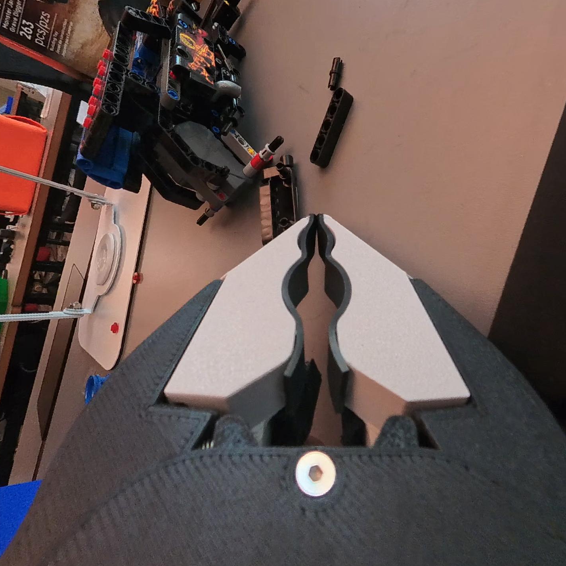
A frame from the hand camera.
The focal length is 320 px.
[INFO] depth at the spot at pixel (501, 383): 6.4 centimeters.
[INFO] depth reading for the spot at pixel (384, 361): 7.1 centimeters.
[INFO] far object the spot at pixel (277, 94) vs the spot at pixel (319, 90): The spot at pixel (277, 94).
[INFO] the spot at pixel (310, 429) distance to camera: 15.5 centimeters.
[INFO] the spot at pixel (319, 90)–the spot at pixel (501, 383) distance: 17.0 centimeters.
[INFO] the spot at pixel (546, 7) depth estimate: 9.0 centimeters.
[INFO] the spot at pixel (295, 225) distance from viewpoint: 12.0 centimeters.
